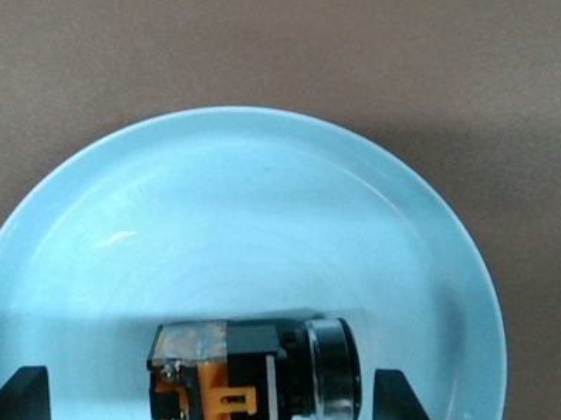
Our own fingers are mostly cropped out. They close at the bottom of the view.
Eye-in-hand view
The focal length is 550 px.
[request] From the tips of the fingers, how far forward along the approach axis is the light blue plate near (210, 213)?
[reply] roughly 32mm
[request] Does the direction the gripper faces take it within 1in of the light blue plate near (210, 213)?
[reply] no
